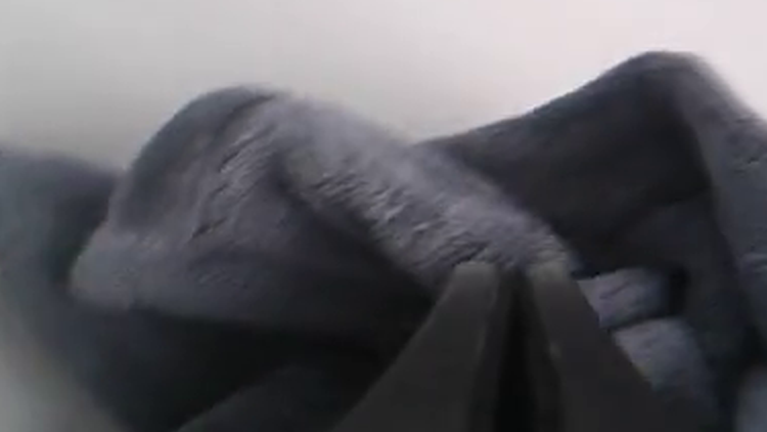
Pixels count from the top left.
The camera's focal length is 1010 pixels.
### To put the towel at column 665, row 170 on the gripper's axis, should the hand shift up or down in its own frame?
Down

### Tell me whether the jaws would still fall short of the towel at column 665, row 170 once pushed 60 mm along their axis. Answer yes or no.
Yes

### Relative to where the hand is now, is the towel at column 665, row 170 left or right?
Right

